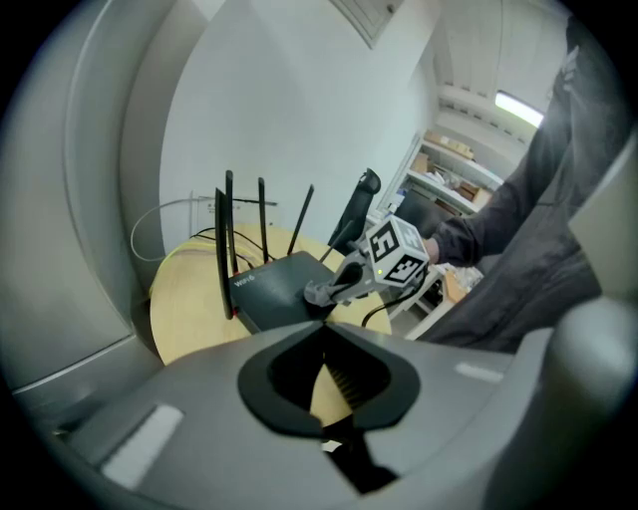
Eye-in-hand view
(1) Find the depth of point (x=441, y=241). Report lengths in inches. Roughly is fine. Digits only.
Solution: 9
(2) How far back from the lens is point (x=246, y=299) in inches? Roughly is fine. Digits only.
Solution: 9
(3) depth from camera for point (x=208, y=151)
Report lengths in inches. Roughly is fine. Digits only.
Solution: 12
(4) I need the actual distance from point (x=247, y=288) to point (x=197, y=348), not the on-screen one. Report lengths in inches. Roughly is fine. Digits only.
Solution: 5
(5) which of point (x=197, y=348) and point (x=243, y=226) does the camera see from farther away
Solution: point (x=243, y=226)
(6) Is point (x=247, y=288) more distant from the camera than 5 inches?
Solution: yes
